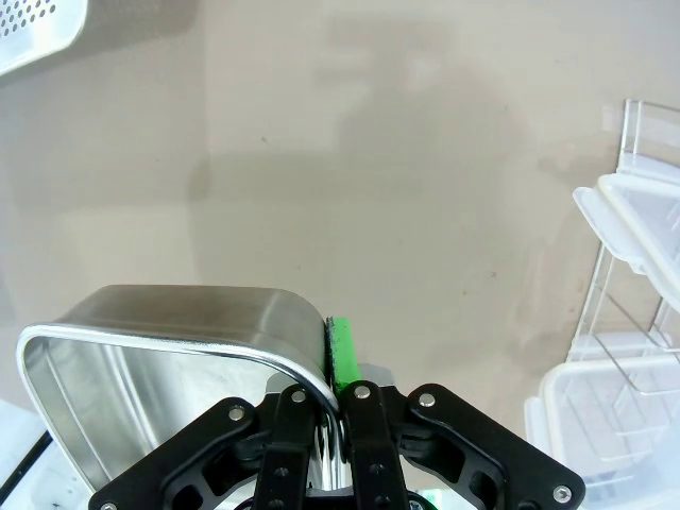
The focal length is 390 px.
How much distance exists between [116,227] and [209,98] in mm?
141

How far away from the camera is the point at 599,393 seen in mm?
308

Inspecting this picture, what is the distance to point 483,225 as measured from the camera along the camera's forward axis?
0.261 m

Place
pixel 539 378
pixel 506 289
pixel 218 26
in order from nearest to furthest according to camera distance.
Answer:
1. pixel 218 26
2. pixel 506 289
3. pixel 539 378

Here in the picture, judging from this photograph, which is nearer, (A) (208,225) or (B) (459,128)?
(B) (459,128)

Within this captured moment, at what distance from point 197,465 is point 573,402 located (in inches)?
14.13

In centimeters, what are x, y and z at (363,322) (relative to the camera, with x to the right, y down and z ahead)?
(1.6, 4.8, 29.9)

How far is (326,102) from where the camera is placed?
23.9 centimetres

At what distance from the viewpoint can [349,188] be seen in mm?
260

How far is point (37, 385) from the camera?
0.124 m

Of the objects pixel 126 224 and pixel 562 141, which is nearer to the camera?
pixel 562 141

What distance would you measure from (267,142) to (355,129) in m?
0.061

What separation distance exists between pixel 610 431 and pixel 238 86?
49.0cm

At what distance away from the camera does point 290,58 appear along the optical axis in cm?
22.9

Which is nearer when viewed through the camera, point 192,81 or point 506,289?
point 192,81

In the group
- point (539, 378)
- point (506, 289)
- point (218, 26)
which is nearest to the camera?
point (218, 26)

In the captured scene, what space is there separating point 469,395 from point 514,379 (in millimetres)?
43

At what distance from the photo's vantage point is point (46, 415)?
0.413 feet

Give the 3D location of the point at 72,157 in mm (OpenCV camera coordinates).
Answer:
(-237, -90, 272)

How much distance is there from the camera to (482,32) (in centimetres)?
21.1

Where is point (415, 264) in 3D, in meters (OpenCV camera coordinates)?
(0.052, 0.002, 0.277)

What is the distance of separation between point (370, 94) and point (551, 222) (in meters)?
0.158

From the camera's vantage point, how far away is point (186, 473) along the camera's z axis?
8.0 centimetres
